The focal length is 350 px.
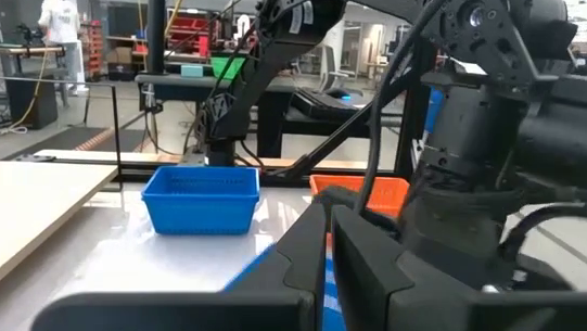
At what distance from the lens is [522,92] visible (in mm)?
196

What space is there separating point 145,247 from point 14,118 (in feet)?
12.138

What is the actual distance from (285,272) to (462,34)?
208 mm

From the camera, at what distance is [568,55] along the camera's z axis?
0.224m

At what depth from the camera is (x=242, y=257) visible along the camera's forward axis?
0.441 m

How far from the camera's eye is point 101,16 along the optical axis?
3.380 metres

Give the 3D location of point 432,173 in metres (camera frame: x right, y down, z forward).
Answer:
(0.093, 0.005, 0.234)

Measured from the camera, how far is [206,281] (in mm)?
394

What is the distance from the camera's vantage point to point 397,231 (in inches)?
9.71

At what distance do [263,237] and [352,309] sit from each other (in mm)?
417

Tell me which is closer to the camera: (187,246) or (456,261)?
(456,261)

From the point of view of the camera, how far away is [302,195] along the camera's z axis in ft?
2.066

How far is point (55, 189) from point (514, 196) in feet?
1.756

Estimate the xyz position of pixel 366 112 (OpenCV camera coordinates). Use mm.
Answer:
(133, -97, 639)

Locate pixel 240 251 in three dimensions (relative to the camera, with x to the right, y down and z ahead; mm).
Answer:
(-68, 110, 454)

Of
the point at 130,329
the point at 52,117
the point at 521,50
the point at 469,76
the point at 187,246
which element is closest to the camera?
the point at 130,329

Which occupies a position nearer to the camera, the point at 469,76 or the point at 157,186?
the point at 469,76

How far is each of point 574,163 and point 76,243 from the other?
49.9cm

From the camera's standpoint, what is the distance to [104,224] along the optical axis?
0.484 metres

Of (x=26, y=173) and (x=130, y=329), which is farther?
(x=26, y=173)

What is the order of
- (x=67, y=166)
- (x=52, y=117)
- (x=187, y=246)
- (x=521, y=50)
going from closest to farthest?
(x=521, y=50) < (x=187, y=246) < (x=67, y=166) < (x=52, y=117)

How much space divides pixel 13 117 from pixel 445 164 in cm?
403.1

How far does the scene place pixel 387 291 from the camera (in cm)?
5.9
